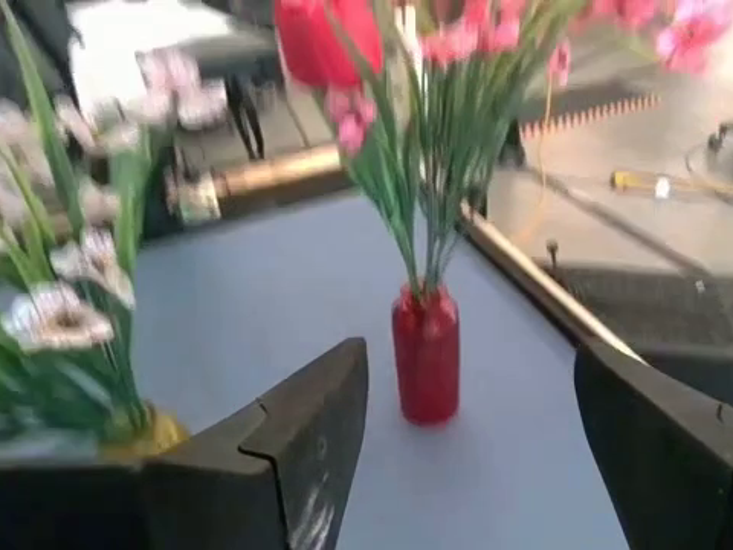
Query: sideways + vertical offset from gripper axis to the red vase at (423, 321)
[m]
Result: Left 0.013 m; down 0.100 m
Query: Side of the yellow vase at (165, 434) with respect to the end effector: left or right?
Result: Left
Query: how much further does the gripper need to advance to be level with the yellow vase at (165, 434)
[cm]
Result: 17.3 cm
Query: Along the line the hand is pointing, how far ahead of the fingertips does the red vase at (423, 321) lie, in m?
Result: 0.231 m
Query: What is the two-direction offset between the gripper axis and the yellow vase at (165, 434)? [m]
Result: Left 0.184 m; down 0.155 m
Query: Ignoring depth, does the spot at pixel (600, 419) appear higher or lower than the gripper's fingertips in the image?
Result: Lower
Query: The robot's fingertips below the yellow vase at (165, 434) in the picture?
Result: No
